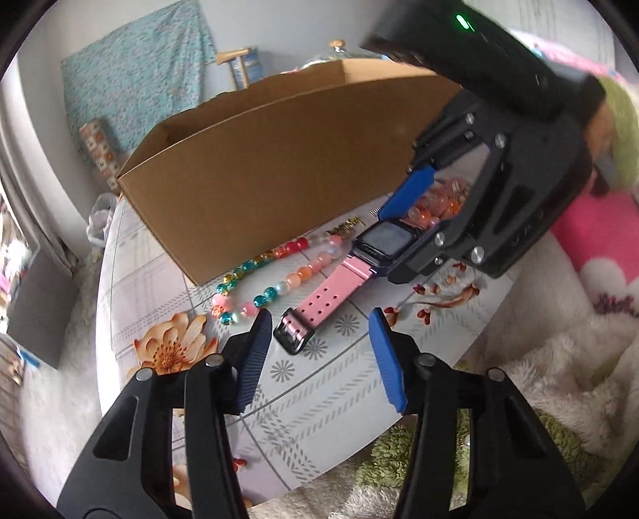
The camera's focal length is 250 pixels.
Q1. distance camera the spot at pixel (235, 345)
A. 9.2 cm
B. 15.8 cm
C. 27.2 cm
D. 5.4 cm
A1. A. 9.2 cm

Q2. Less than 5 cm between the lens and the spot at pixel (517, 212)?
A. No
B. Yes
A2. A. No

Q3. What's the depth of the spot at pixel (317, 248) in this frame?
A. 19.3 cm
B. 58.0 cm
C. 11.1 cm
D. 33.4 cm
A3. A. 19.3 cm

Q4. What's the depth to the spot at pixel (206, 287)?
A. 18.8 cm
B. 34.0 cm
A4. A. 18.8 cm

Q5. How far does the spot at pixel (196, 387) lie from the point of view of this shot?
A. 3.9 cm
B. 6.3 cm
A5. B. 6.3 cm

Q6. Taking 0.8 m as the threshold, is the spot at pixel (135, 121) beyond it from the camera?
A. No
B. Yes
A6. B. Yes

